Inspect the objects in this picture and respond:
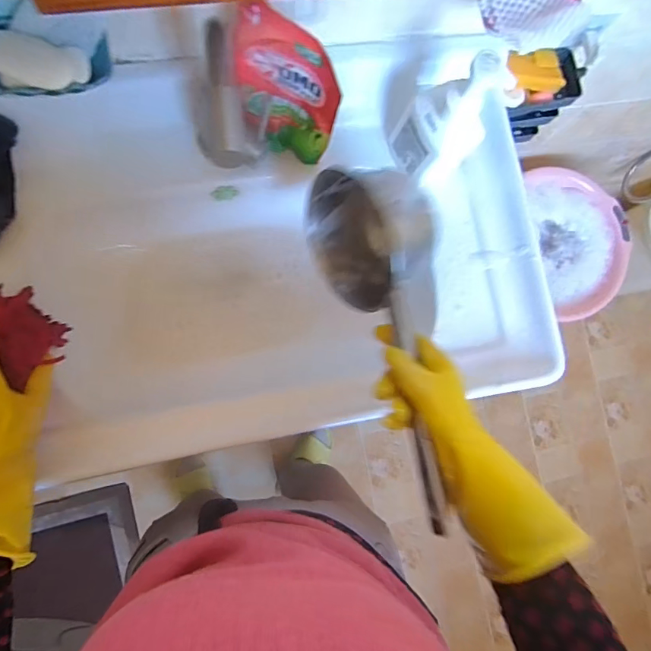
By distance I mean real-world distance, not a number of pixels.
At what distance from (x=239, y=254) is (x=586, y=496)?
1.36 meters

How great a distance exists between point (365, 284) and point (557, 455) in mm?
1216

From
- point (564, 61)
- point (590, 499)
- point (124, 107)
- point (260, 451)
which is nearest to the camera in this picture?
point (124, 107)

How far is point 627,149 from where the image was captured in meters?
1.16

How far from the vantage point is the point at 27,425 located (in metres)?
0.43

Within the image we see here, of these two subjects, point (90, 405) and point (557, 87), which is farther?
point (557, 87)

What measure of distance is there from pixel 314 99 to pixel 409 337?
0.28 meters

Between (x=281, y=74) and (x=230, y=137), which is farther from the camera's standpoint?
(x=281, y=74)

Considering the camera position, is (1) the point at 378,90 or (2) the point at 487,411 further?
(2) the point at 487,411

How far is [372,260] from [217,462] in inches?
35.21

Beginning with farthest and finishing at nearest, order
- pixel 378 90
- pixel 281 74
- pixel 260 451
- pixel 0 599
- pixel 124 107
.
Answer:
pixel 260 451, pixel 378 90, pixel 124 107, pixel 281 74, pixel 0 599

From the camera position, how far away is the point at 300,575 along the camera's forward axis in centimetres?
30.2

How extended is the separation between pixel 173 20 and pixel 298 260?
0.32m

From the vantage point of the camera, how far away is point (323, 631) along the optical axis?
0.24 m

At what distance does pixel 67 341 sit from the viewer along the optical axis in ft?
1.74

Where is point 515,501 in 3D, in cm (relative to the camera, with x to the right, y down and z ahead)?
(16.0, 15.3, 38.7)

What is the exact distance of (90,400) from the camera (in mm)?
522

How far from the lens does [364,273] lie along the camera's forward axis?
0.59 metres

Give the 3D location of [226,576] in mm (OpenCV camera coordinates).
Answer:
(-71, 179, 298)

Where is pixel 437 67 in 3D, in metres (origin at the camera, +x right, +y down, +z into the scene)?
(0.141, -0.333, 0.639)

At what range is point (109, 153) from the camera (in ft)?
1.88

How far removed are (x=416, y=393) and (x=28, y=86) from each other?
0.49m

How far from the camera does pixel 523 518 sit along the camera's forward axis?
382mm
